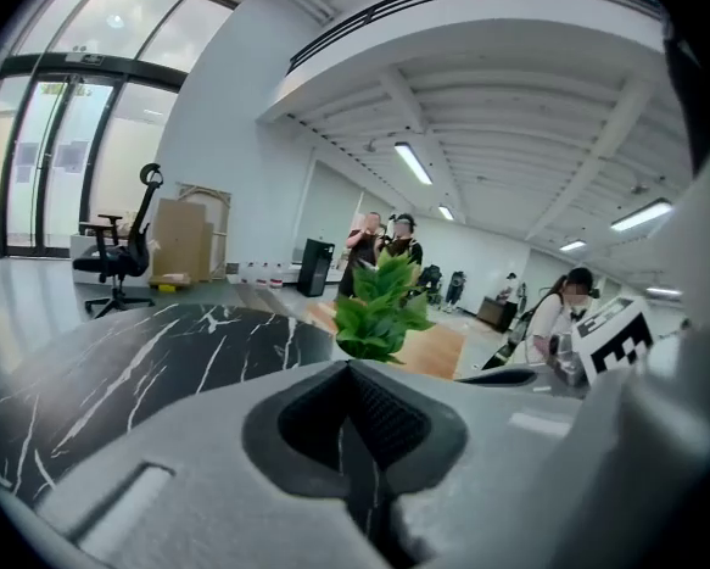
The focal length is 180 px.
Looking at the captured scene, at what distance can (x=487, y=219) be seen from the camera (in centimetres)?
430.4

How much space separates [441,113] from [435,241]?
3.851m

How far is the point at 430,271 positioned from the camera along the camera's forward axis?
16.419 ft

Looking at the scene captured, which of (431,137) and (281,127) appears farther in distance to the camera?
(281,127)

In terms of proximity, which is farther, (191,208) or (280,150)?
(280,150)

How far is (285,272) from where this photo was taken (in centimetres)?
337.0

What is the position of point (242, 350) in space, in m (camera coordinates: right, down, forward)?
(-0.247, 0.149, 0.360)

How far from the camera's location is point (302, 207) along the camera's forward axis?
320.3 centimetres

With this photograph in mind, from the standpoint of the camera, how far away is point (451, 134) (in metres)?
1.791

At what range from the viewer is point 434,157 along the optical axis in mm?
2359

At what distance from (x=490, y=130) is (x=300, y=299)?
3.644 m

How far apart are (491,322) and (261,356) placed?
560.5 cm

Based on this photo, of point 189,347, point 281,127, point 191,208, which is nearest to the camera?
point 189,347

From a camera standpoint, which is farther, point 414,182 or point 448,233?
point 448,233

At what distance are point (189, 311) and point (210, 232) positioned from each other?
2364 millimetres

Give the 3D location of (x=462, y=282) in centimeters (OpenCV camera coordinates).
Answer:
(282.6, -4.1, 448.6)

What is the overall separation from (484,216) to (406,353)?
5.248m

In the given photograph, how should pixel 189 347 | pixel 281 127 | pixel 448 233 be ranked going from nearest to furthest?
pixel 189 347 < pixel 281 127 < pixel 448 233

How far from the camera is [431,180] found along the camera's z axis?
2.835m

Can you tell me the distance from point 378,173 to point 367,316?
468.2 centimetres

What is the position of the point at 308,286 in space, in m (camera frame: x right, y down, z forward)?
(-0.861, 0.049, 3.357)

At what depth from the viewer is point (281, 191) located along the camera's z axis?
2786 mm

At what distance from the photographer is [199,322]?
0.382 m
